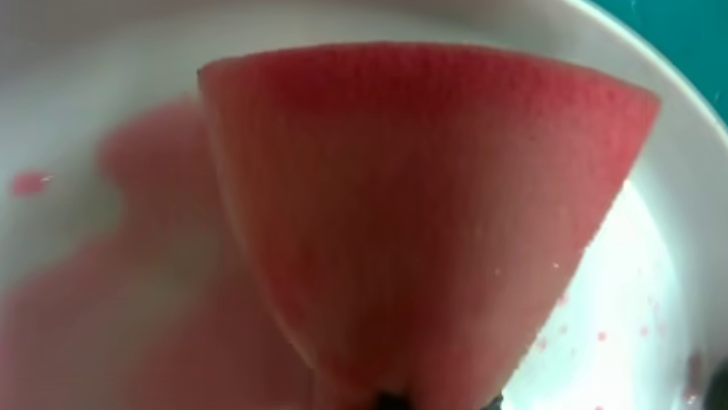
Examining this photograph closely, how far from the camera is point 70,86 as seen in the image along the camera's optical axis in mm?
88

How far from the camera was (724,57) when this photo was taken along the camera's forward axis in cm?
9.8

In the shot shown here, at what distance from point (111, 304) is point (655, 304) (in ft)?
0.37

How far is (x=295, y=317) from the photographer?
3.30 inches

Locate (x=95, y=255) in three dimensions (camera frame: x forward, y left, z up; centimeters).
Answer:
(9.8, 4.8, -0.9)

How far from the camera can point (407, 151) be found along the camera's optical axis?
74 millimetres

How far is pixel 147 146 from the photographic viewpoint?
0.09m

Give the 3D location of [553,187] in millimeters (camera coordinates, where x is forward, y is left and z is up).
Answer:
(78, -30, 3)

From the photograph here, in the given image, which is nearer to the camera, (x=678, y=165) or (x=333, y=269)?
(x=333, y=269)

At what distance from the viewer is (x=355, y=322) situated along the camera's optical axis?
0.262ft

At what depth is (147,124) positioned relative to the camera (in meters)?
0.09

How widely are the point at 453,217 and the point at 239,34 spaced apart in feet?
0.15

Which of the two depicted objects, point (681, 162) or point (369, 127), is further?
point (681, 162)

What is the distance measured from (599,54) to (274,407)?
0.09 metres

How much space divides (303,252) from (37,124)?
0.05m

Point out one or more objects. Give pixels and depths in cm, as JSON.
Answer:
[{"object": "white plate", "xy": [673, 255], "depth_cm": 10.5}, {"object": "pink sponge", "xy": [420, 223], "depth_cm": 7.5}]

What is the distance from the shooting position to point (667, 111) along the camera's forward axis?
3.92 inches
